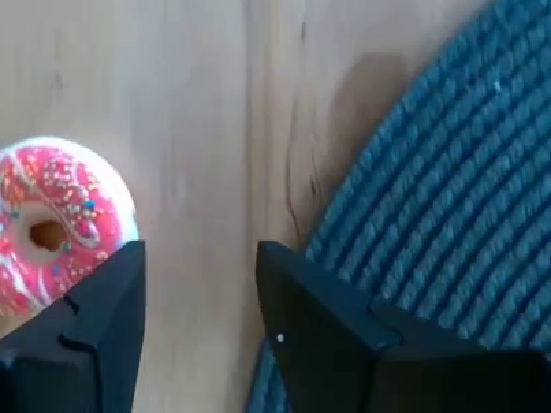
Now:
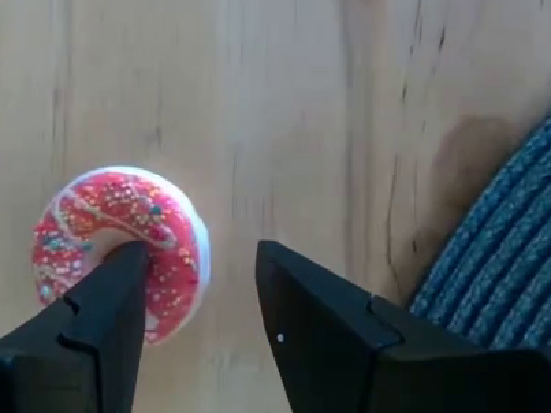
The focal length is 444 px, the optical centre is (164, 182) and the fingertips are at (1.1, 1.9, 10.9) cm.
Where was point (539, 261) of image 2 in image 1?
[429, 199]
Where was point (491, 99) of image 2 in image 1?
[387, 34]
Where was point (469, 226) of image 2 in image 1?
[364, 166]
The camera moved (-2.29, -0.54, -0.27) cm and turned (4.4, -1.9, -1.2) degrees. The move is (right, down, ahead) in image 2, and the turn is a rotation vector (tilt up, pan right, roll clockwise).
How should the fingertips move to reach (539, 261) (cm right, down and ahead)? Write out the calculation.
In image 1: (429, 199)
Lens distortion: small
Corrected for the turn = (429, 199) rotated by (-4.4, 1.9, 1.2) degrees = (450, 240)
Disparity in x = 450 − 539 = -89 px
Pixels from centre = 450 − 164 = 286 px
Depth = (focal length × move right − pixels from centre × move ahead) ÷ disparity = (444 × (-2.29) − 286 × (-0.27)) ÷ (-89) = (-1016.76 − (-77.22)) ÷ (-89) = -939.54 ÷ (-89) = 10.6 cm
Right of the camera = (x − centre x) × depth ÷ focal length = (539 − 164) × 10.6 ÷ 444 = 9.0 cm
Down from the camera = (y − centre y) × depth ÷ focal length = (261 − 182) × 10.6 ÷ 444 = 1.9 cm
Offset = (right, down, depth) − fingertips = (9.0, 1.9, 10.6) − (1.1, 1.9, 10.9) = (7.9, 0.0, -0.3) cm
Between the fingers? no
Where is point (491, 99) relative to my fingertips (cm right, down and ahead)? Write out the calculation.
In image 1: (387, 34)
Lens distortion: small
Corrected for the turn = (387, 34) rotated by (-4.4, 1.9, 1.2) degrees = (403, 74)
Disparity in x = 403 − 491 = -88 px
Pixels from centre = 403 − 164 = 239 px
Depth = (focal length × move right − pixels from centre × move ahead) ÷ disparity = (444 × (-2.29) − 239 × (-0.27)) ÷ (-88) = (-1016.76 − (-64.53)) ÷ (-88) = -952.23 ÷ (-88) = 10.8 cm
Right of the camera = (x − centre x) × depth ÷ focal length = (491 − 164) × 10.8 ÷ 444 = 8.0 cm
Down from the camera = (y − centre y) × depth ÷ focal length = (99 − 182) × 10.8 ÷ 444 = -2.0 cm
Offset = (right, down, depth) − fingertips = (8.0, -2.0, 10.8) − (1.1, 1.9, 10.9) = (6.9, -3.9, -0.1) cm
Between the fingers? no
